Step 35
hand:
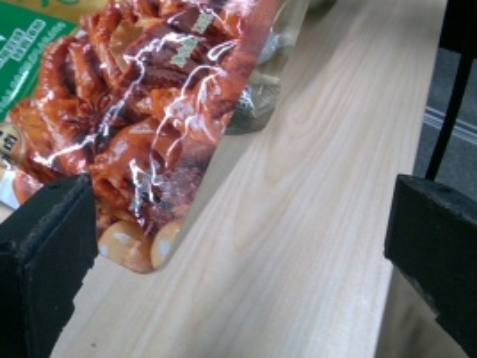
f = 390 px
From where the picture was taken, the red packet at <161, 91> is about 18.7 cm away.
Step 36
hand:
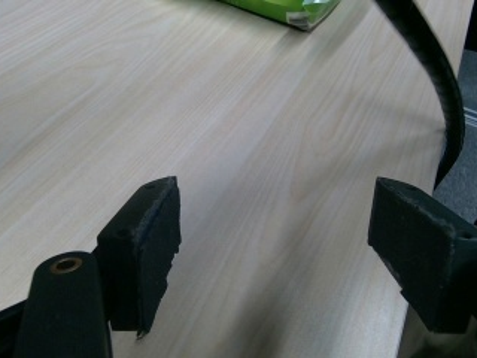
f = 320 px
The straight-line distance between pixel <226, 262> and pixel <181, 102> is 11.7 cm.
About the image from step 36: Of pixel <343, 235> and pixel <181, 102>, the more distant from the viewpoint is pixel <181, 102>.
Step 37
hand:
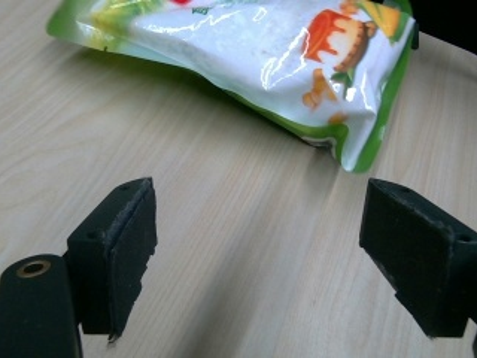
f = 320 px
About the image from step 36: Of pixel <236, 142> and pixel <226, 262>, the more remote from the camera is pixel <236, 142>.
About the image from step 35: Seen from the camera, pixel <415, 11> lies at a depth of 35.1 cm.
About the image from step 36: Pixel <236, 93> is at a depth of 22.9 cm.
